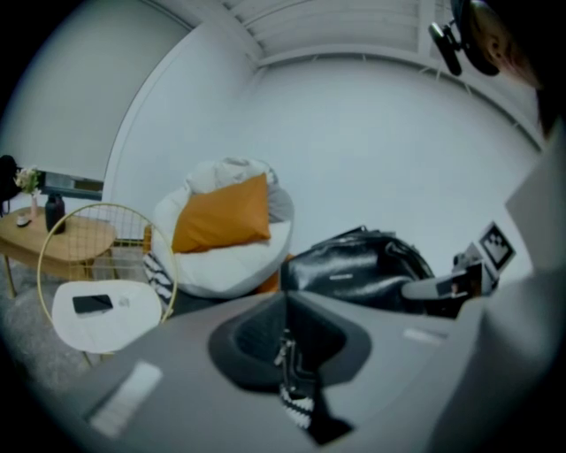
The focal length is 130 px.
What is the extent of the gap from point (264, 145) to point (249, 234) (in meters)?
0.91

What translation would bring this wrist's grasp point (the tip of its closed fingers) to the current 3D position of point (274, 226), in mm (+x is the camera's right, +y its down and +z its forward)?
(-51, -53, 475)

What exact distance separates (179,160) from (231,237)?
1.24 m

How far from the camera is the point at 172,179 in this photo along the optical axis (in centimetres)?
108.6

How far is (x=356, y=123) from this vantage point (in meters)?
0.75

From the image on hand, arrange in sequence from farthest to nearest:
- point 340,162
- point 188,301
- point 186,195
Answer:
point 340,162 > point 186,195 > point 188,301

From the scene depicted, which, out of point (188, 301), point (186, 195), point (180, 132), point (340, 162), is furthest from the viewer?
point (180, 132)

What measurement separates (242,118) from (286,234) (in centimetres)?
136.3

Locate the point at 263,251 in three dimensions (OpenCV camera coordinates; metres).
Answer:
(-0.082, 0.100, 0.525)

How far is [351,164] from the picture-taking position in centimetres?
76.9

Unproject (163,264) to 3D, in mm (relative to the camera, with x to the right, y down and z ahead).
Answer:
(-619, 195, 529)

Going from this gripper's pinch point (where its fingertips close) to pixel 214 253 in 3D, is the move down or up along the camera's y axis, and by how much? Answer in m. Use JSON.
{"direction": "down", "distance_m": 0.063}

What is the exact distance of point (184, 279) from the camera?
49.5cm

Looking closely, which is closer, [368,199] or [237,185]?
[237,185]

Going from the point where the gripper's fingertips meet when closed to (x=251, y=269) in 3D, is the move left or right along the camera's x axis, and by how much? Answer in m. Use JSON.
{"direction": "left", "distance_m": 0.139}

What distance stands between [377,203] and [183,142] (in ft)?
5.72

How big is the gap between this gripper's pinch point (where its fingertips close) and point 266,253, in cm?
42.8

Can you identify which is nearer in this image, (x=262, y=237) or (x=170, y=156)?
(x=262, y=237)

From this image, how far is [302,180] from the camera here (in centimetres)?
90.1

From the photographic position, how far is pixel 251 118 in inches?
43.27

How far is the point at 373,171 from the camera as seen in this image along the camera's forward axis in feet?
2.33

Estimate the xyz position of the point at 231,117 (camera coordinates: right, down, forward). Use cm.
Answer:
(-57.2, -118.3, 114.2)

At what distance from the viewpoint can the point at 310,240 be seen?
85.6cm

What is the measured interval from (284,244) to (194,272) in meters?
0.42

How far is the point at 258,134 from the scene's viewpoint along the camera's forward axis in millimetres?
1075

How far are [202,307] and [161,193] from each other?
1.26 meters

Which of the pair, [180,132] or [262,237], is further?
[180,132]
